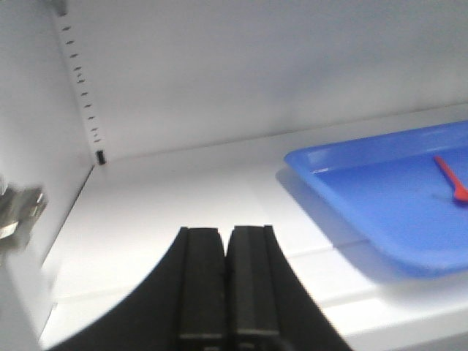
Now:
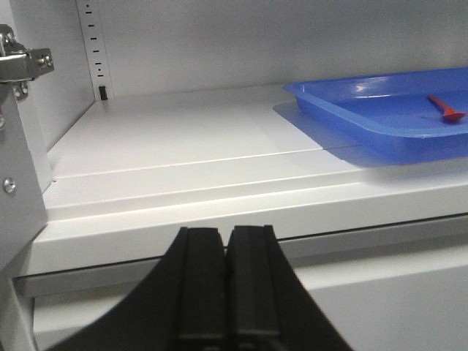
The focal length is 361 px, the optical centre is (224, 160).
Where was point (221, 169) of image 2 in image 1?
hidden
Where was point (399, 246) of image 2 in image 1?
out of view
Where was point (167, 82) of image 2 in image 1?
[167, 139]
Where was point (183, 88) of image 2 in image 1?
[183, 145]
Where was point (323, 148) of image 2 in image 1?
[332, 246]
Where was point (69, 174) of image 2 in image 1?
[69, 294]
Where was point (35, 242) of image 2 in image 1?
out of view
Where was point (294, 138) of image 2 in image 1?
[301, 228]
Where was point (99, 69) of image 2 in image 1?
[96, 135]
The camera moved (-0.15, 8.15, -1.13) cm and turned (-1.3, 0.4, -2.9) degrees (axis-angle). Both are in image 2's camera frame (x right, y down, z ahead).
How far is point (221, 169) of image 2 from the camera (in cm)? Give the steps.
Same point in image 1: hidden, so can't triangulate
Depth by eye: about 29.2 cm
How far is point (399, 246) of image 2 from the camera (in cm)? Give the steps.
Same point in image 1: out of view, so can't triangulate
Depth by eye: about 27.0 cm
